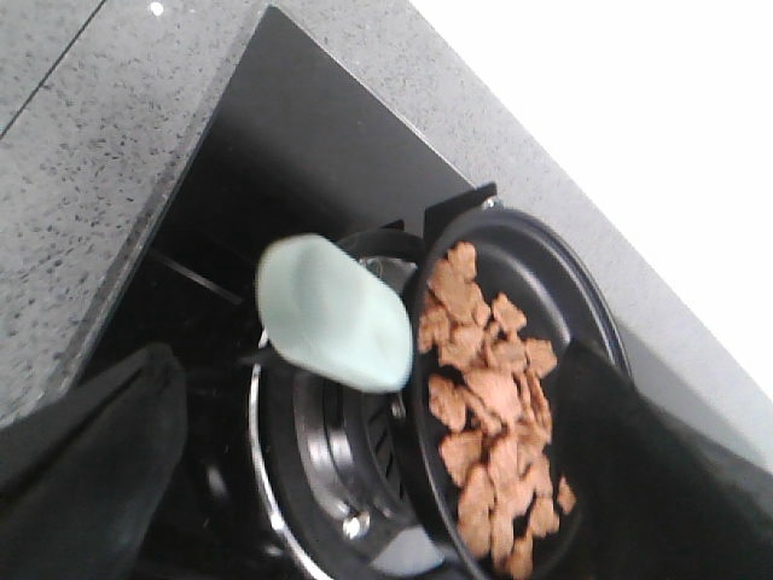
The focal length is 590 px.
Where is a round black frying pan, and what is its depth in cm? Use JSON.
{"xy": [524, 262], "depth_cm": 30.9}
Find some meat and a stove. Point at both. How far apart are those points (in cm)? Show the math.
Meat: at (447, 401), depth: about 23.9 cm
Stove: at (318, 492), depth: about 25.2 cm
Offset across the image: about 6.8 cm
Depth offset = 25.2 - 23.9 = 1.3 cm
Distance = sqrt(offset across the image^2 + depth offset^2) = sqrt(6.8^2 + 1.3^2) = 6.9 cm
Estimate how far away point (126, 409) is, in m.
0.082
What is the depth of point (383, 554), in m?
0.270
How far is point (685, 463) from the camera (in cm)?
7.5
